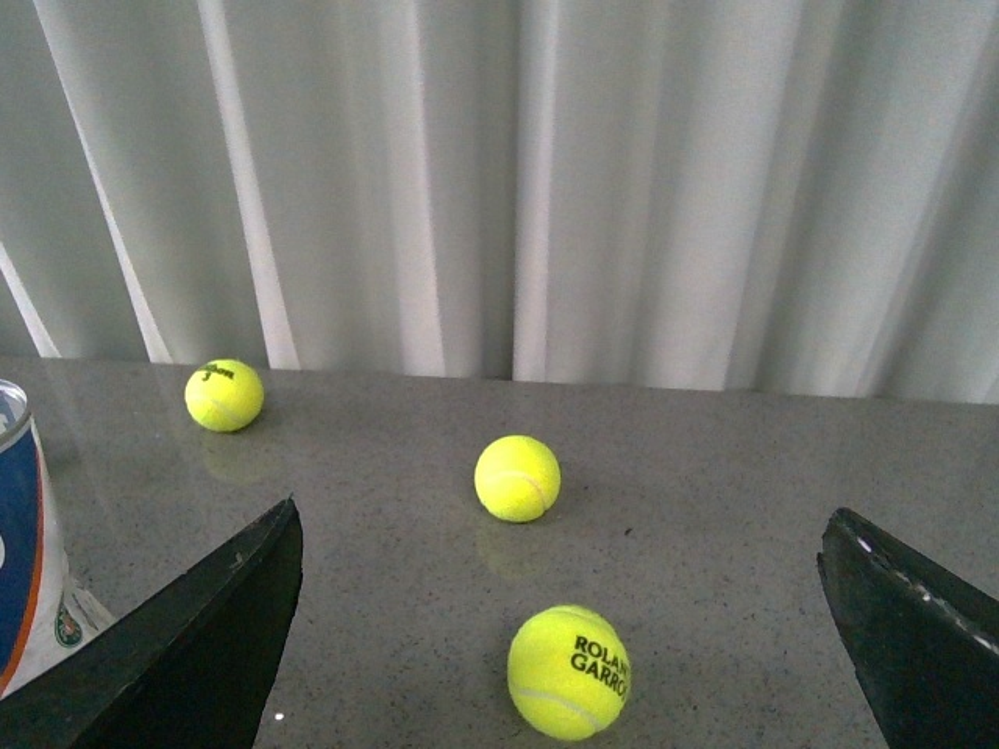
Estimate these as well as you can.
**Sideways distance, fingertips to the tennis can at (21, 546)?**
left: 17.7 cm

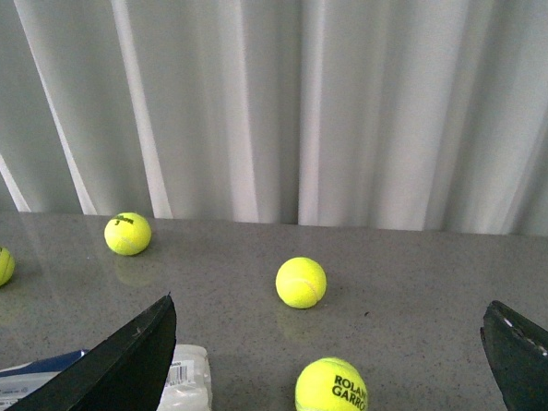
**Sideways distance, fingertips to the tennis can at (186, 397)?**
left: 10.4 cm

